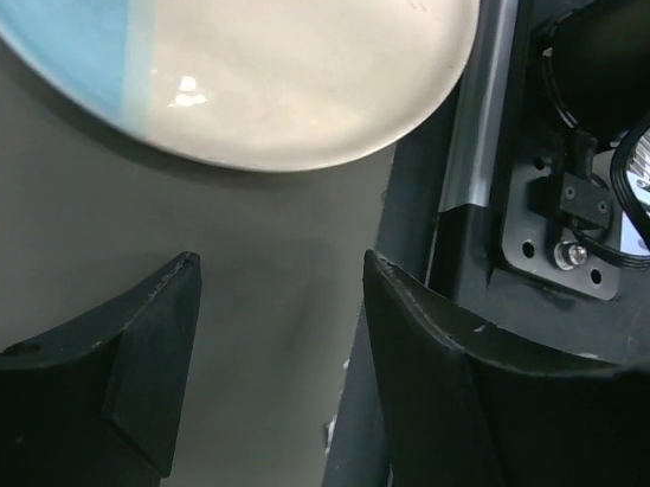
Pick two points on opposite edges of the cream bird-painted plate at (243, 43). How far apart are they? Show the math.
Actual span ≈ 17.2 cm
Edge pixels: (8, 45), (470, 45)
Apparent span = 470 - 8 = 462 px
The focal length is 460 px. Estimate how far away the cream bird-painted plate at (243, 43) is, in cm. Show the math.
Distance from the camera = focal length * actual span / apparent span = 460 * 17.2 / 462 = 17.1 cm
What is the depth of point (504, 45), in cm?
21.9
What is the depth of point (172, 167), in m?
0.16
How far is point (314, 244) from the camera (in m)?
0.17
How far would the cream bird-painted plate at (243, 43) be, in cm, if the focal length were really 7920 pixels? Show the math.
Distance from the camera = focal length * actual span / apparent span = 7920 * 17.2 / 462 = 294.9 cm
